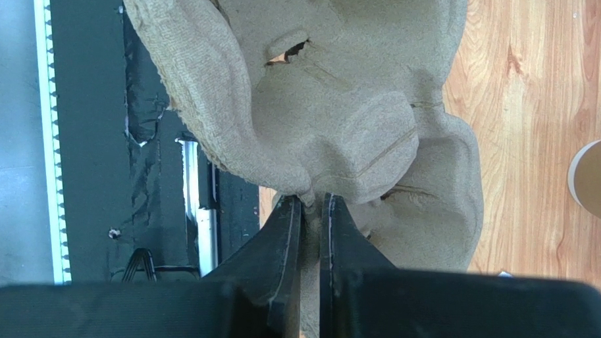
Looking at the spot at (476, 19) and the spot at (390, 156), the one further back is the spot at (476, 19).
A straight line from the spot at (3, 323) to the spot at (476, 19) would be 35.7 centimeters long.
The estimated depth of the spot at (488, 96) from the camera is 33.3 centimeters.
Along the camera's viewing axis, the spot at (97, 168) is 33.6 centimeters out.
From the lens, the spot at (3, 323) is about 3.3 centimeters away.
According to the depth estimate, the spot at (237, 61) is 10.5 centimeters from the camera.
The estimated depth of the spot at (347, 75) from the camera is 14.9 centimeters.
